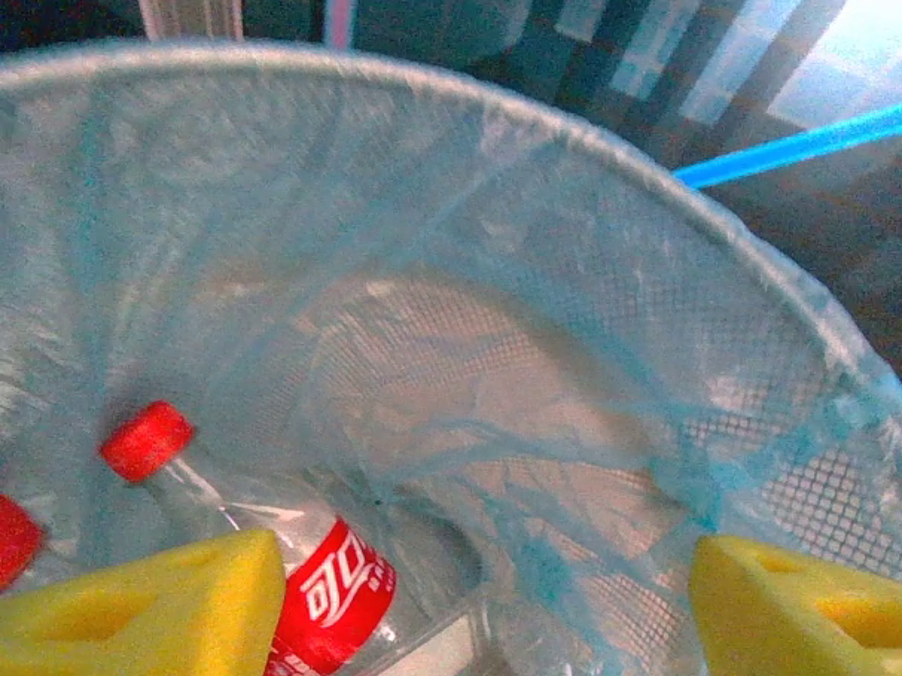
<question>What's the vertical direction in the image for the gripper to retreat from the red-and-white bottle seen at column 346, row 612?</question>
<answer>up</answer>
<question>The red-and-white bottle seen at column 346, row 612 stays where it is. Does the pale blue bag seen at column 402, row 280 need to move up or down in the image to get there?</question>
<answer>down</answer>
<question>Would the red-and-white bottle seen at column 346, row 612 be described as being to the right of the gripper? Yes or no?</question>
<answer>No.</answer>
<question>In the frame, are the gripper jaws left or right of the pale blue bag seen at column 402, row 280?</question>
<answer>right</answer>
